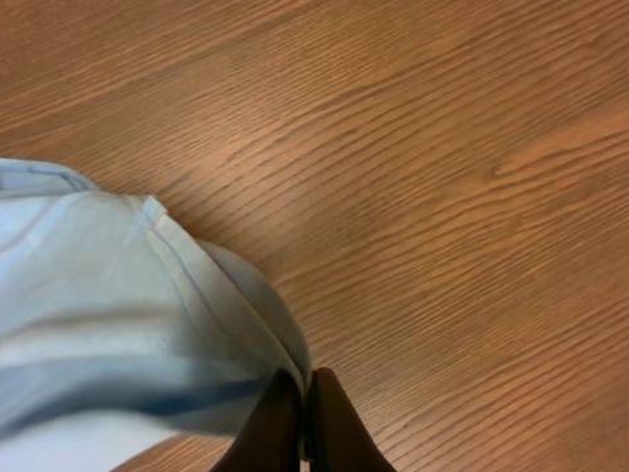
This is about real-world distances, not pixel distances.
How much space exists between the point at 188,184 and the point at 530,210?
12.21 inches

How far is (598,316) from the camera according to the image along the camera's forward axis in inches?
15.88

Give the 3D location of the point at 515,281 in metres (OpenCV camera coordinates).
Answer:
(0.185, 0.042, 0.395)

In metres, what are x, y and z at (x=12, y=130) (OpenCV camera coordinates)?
(-0.258, -0.090, 0.352)

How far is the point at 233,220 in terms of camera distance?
371mm

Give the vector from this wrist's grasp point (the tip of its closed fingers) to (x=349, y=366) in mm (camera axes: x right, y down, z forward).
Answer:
(34, 83, 289)

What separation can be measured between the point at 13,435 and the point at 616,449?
0.536 metres

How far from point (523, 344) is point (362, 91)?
0.902 ft

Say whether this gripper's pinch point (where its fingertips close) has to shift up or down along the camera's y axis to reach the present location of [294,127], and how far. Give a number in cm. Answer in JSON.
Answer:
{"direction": "up", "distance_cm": 12.9}

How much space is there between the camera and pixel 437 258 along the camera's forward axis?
0.388 metres

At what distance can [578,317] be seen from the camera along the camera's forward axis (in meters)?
0.402

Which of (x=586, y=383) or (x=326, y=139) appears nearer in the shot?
(x=326, y=139)

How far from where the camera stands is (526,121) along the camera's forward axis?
39.2 cm

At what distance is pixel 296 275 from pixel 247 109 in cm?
15.2

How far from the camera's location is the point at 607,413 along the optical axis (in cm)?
40.7

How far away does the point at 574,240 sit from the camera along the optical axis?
0.399 meters

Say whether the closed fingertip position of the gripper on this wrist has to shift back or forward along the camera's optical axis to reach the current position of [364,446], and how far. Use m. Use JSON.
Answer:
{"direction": "back", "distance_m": 0.035}

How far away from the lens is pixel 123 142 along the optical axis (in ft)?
1.183

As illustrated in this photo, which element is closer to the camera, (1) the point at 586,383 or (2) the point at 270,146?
(2) the point at 270,146

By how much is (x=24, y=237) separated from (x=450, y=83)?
388 millimetres

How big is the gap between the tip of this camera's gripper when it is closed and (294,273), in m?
0.282

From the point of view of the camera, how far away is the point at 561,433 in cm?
40.3

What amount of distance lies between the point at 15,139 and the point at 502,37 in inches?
17.30

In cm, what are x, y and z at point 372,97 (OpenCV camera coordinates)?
(5.2, -12.3, 37.9)

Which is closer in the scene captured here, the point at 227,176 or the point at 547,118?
the point at 227,176
